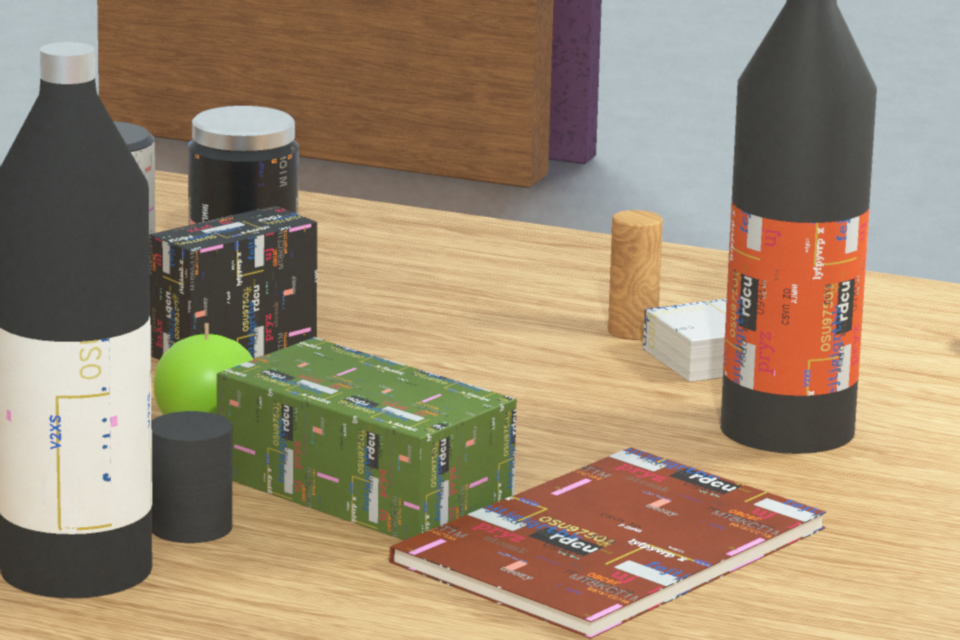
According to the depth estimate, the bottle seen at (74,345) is 1.86m from the camera.
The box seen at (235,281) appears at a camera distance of 2.27m.
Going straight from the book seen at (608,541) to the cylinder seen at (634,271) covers 0.39m.
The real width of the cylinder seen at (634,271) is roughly 0.03m.
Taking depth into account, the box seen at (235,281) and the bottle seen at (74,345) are 0.41m apart.
